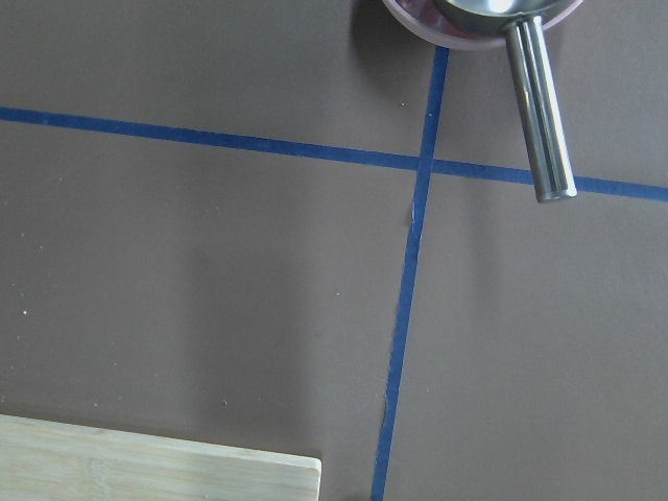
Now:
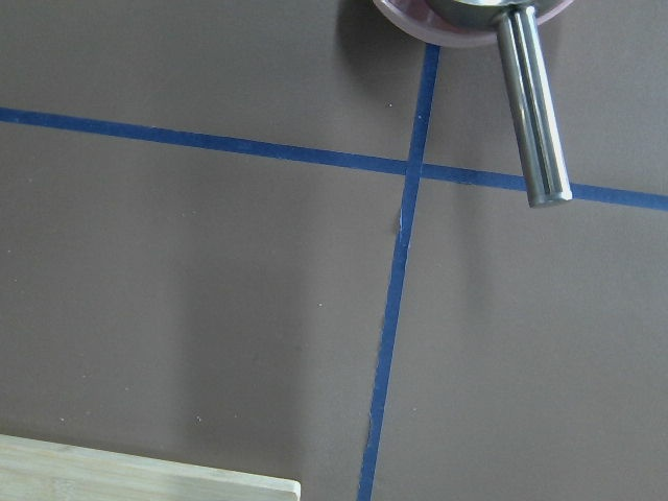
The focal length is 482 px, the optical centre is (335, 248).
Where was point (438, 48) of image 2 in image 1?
[447, 50]
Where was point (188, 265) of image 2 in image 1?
[212, 258]
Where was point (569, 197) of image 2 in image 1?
[574, 194]
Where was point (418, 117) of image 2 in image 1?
[428, 115]
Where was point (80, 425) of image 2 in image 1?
[113, 409]
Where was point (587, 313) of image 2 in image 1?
[589, 298]
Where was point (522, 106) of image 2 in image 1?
[530, 109]
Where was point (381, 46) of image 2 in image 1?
[393, 47]
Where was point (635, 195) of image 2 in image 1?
[634, 187]
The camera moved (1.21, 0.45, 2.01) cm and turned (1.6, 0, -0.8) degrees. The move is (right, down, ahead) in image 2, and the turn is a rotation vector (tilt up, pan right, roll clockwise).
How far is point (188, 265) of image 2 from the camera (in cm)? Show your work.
In image 1: (212, 258)
Lens distortion: small
With the camera's turn undone = (212, 258) rotated by (-1.6, 0, 0.8) degrees = (212, 270)
Parallax in x = 212 - 188 = 24 px
Pixels from centre = 212 - 335 = -123 px
Depth = (focal length · move right - pixels from centre · move ahead) / parallax = (482 · 1.21 - (-123) · 2.01) / 24 = (583.22 - (-247.23)) / 24 = 830.45 / 24 = 34.6 cm
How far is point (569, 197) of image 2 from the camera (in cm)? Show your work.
In image 1: (574, 194)
Lens distortion: small
With the camera's turn undone = (574, 194) rotated by (-1.6, 0, 0.8) degrees = (574, 211)
Parallax in y = 211 - 197 = 14 px
Pixels from centre = 211 - 248 = -37 px
Depth = (focal length · move down - pixels from centre · move ahead) / parallax = (482 · 0.45 - (-37) · 2.01) / 14 = (216.9 - (-74.37)) / 14 = 291.27 / 14 = 20.8 cm
